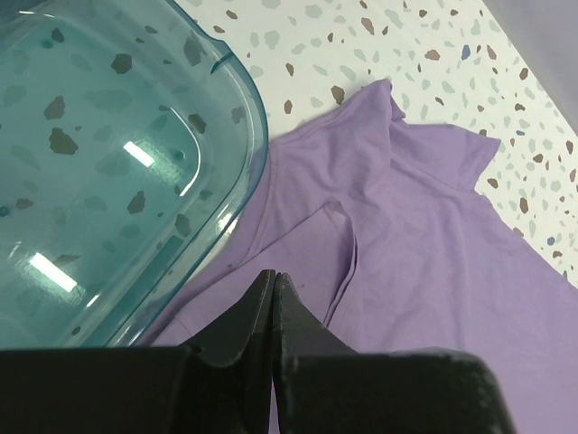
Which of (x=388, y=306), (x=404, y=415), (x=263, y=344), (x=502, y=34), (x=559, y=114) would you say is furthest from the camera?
(x=559, y=114)

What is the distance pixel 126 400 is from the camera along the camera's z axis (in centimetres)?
3.1

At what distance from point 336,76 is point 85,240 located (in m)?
0.280

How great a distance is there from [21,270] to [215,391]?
0.960ft

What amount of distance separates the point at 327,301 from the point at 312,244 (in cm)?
6.0

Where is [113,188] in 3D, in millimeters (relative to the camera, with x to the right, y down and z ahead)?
(-149, -26, 287)

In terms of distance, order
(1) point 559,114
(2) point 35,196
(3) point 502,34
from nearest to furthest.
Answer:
(2) point 35,196
(3) point 502,34
(1) point 559,114

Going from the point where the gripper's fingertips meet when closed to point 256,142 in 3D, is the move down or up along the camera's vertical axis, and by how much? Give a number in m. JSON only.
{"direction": "up", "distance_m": 0.079}

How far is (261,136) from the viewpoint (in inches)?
9.79

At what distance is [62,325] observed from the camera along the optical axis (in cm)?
27.2

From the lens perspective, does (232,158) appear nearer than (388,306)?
Yes

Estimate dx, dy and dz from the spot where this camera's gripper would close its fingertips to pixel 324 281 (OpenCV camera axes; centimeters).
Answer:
(3.8, 3.7, 20.5)

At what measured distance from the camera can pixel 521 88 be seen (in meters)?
0.462

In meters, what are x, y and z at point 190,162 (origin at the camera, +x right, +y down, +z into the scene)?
(-0.092, -0.051, 0.309)

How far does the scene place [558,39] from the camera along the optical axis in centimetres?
44.3

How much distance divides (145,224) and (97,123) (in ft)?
0.296

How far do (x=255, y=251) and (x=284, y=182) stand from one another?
71 mm

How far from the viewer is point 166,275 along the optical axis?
0.285m

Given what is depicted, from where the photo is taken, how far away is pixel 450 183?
0.404 m

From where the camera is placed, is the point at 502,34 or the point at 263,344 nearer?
the point at 263,344

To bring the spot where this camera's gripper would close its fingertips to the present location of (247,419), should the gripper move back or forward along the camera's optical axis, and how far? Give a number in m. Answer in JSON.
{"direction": "back", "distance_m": 0.087}

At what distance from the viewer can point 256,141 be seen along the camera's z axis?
248mm

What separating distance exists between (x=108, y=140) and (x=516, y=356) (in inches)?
20.70

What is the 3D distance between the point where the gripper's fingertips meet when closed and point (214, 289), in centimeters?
17.7

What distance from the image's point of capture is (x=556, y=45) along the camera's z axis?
450 mm

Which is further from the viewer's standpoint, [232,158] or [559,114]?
[559,114]

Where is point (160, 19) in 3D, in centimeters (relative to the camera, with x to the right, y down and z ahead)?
(-10.8, -16.1, 28.0)
